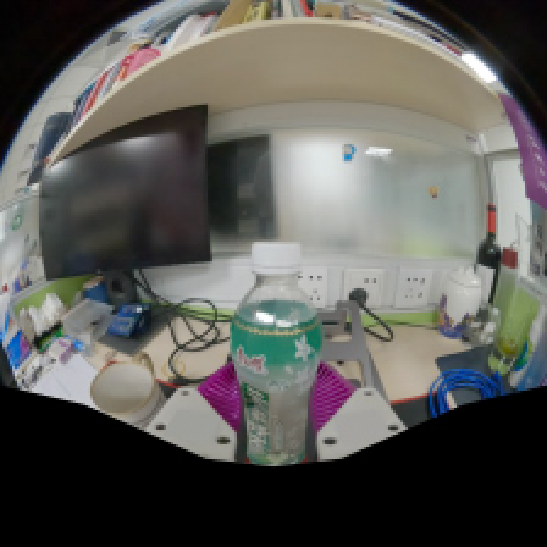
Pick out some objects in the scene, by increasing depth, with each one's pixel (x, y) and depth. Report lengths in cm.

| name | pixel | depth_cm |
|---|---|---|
| white ceramic mug | [128, 391] | 18.4 |
| black computer monitor | [133, 196] | 33.1 |
| blue packet | [130, 321] | 36.9 |
| black power plug | [357, 294] | 37.4 |

